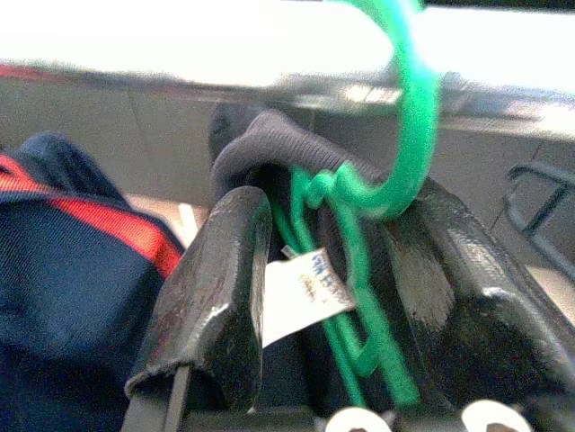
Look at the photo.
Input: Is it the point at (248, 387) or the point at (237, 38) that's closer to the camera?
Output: point at (248, 387)
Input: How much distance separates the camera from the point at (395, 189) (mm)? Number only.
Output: 68
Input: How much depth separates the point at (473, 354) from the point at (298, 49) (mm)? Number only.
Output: 25
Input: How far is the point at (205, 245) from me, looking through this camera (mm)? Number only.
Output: 67
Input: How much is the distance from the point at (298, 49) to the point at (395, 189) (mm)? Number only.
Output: 41
